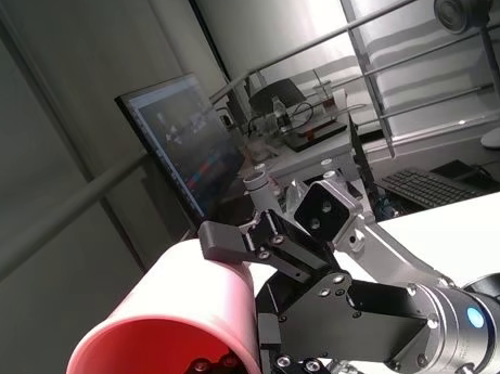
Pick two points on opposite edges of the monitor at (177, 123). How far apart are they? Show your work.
Physical size ≈ 37.2 cm
Endpoints: (150, 85), (226, 191)
Apparent size = √((226 − 150)² + (191 − 85)²) = 130 px
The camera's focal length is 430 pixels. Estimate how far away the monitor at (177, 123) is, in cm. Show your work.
Distance from the camera = focal length × physical size ÷ apparent size = 430 × 37.2 ÷ 130 = 123.0 cm
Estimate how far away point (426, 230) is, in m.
0.649
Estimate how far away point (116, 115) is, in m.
1.698
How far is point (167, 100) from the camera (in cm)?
119.0
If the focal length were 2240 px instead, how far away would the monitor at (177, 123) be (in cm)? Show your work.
Distance from the camera = focal length × physical size ÷ apparent size = 2240 × 37.2 ÷ 130 = 641.0 cm
